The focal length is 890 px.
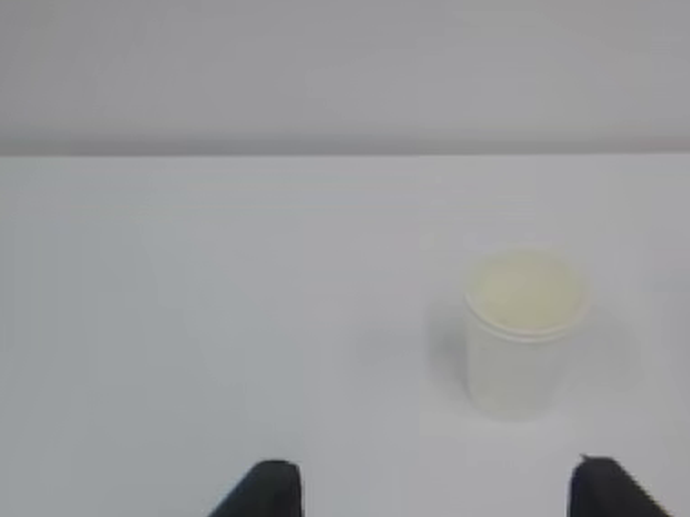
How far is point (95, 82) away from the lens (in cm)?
75.2

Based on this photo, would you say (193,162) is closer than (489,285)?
No

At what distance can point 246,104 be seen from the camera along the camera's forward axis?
2.489ft

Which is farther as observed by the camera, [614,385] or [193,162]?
[193,162]

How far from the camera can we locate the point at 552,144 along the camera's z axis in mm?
775

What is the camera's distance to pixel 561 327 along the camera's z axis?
46.4cm

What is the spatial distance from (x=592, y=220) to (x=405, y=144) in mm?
185

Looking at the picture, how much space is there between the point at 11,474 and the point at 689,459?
376 mm

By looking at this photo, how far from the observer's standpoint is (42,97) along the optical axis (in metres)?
0.76

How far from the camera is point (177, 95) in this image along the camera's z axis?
0.76 m

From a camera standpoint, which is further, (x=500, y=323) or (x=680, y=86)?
(x=680, y=86)

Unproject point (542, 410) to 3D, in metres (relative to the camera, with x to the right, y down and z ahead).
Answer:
(0.116, 0.090, 0.516)

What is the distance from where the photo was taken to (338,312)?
1.947 feet

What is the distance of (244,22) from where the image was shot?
711mm

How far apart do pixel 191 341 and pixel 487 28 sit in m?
0.34

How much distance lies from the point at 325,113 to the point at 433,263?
195 millimetres

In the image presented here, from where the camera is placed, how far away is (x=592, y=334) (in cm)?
58.2

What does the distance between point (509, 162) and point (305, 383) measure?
303 mm

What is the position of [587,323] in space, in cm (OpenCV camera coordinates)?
(16.4, 4.4, 59.1)

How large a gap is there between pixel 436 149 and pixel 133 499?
42.4cm

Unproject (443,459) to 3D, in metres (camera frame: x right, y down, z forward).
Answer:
(0.056, 0.114, 0.497)
